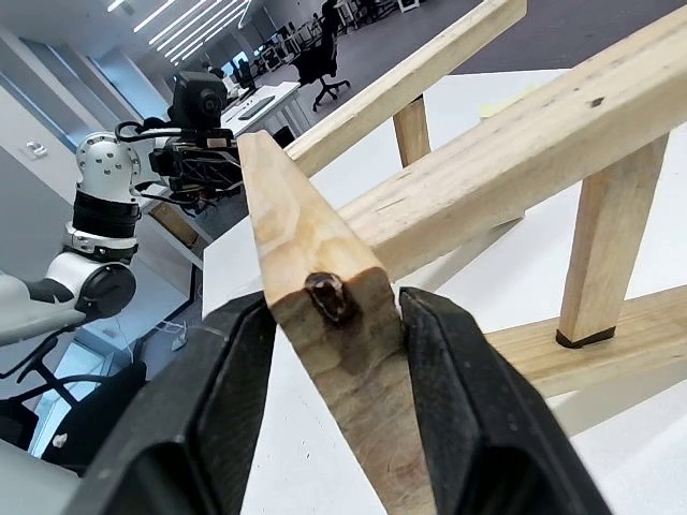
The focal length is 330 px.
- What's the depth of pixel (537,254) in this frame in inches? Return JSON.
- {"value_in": 11.6}
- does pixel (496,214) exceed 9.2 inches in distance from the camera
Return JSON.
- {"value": false}
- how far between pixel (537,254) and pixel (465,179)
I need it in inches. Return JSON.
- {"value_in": 9.7}
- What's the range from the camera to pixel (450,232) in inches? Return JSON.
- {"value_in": 3.8}
